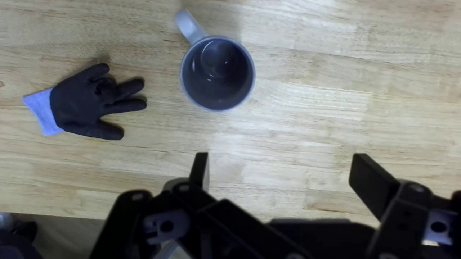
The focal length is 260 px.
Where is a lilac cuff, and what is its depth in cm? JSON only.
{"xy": [44, 111], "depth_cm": 42.6}
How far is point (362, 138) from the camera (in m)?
0.473
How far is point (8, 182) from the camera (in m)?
0.488
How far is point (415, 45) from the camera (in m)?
0.407
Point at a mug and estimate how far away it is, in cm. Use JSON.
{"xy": [217, 73], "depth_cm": 40.1}
